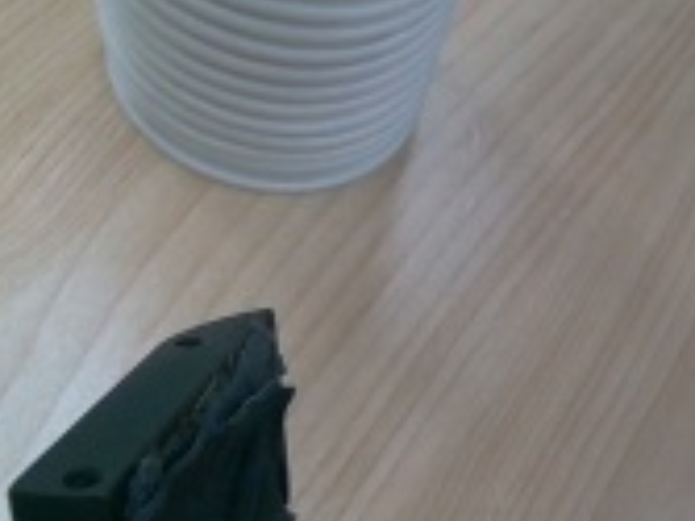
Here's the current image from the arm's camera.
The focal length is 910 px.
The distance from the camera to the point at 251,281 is 20.0 cm.
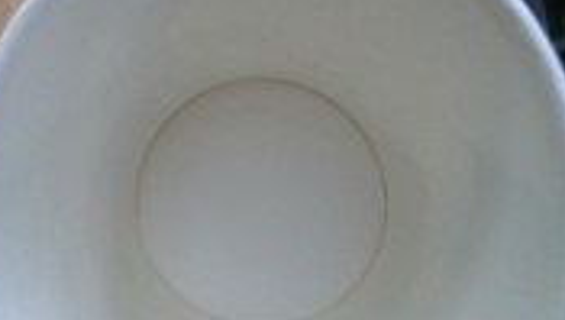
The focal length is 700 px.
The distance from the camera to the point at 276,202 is 12.1 cm.
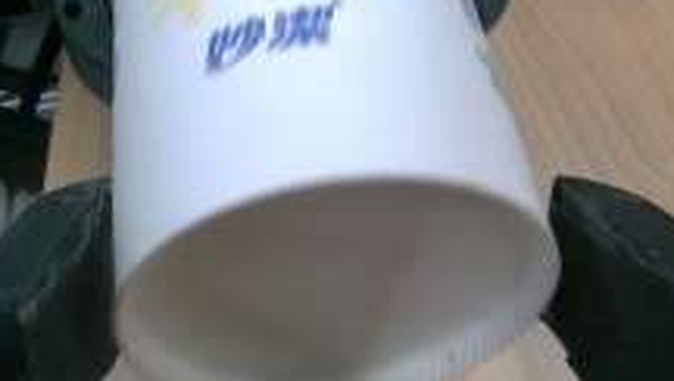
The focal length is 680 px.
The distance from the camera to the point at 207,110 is 8.5 cm.
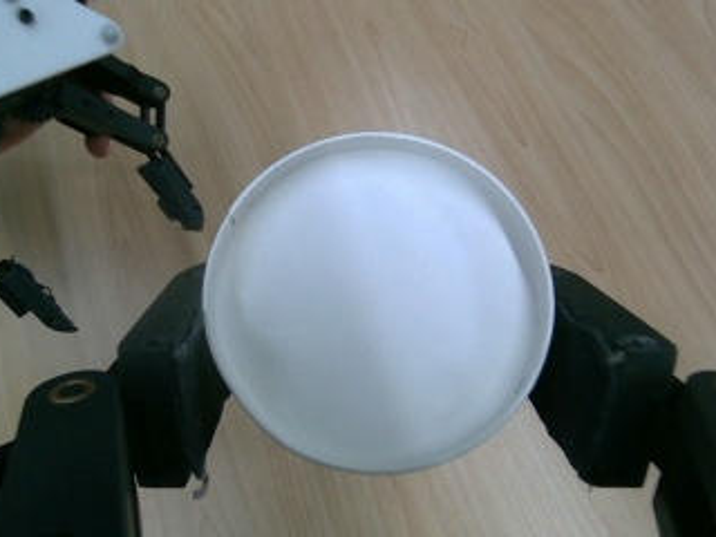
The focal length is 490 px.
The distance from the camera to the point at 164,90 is 22.4 cm.
